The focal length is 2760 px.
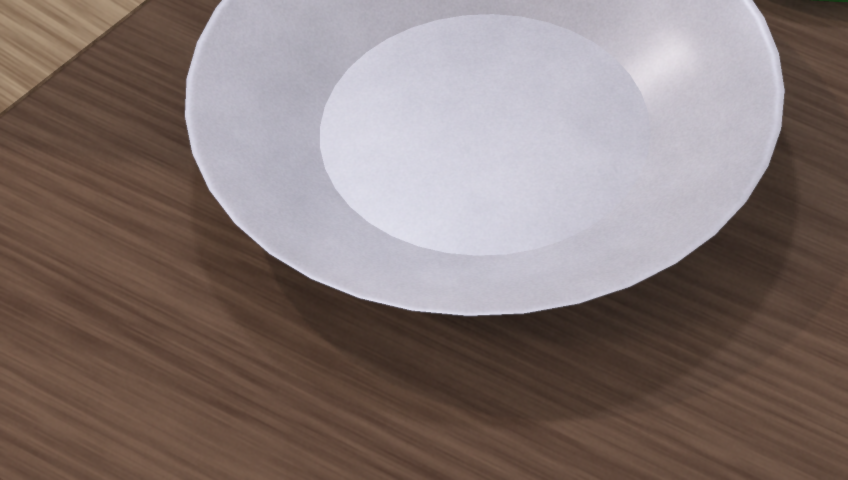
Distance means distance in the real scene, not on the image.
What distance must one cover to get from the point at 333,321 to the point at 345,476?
5.0 cm

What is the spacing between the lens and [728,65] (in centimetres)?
75.8

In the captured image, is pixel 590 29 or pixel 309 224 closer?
pixel 309 224

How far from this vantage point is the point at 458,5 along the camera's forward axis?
79.3 centimetres

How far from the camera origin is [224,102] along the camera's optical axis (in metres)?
0.753

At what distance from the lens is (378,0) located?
31.10 inches

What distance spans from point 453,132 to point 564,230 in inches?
1.86

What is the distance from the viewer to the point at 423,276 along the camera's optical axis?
71.7 centimetres

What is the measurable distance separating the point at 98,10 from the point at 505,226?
0.483ft

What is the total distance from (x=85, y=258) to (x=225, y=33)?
7.6 centimetres

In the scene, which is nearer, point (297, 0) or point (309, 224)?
point (309, 224)

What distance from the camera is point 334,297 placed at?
73.0 centimetres

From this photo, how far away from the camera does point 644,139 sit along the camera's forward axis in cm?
75.7

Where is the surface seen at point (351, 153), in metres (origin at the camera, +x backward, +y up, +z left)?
(-0.758, 0.024, 0.020)

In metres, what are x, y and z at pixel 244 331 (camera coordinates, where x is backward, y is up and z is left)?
(-0.723, -0.024, 0.047)

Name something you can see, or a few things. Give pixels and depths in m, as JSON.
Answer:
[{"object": "plate", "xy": [483, 140], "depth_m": 0.759}]

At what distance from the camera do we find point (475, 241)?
735 millimetres
